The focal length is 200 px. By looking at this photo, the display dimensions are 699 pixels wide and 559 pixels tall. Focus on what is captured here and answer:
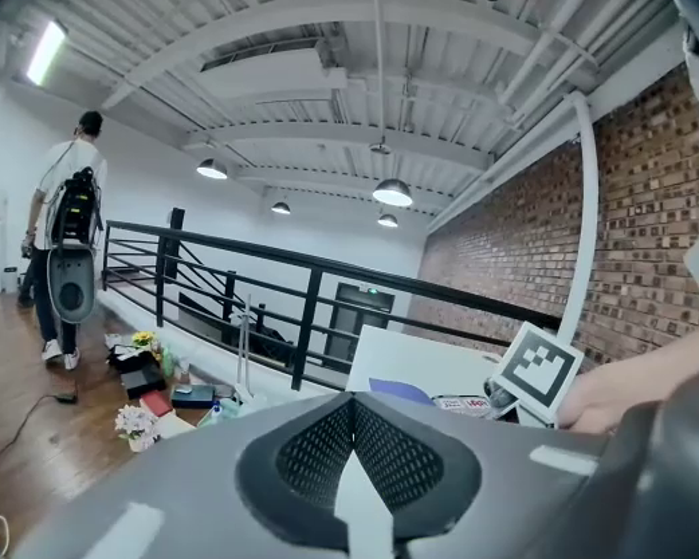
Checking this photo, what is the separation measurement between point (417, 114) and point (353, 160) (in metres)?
1.884

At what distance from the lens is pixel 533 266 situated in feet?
4.343

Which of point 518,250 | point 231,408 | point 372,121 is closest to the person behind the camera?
point 231,408

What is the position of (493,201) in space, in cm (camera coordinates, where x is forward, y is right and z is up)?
(224.1, 184.7, 104.4)

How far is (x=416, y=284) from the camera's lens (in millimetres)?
1060

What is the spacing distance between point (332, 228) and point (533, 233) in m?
5.040

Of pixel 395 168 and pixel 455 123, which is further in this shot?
pixel 395 168

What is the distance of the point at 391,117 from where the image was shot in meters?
2.295

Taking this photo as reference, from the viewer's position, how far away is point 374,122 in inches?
97.42

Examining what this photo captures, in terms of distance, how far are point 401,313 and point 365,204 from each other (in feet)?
11.842

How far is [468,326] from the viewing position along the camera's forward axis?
217.9 cm

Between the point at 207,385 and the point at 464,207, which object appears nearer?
the point at 207,385

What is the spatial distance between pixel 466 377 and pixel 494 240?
2.226 meters

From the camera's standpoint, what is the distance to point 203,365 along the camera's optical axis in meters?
1.260

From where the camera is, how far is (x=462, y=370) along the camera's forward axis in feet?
1.675

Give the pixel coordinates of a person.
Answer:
[39,211]

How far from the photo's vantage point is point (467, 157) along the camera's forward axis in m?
2.383

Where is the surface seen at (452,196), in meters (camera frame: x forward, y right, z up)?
(4.233, 2.353, 1.949)
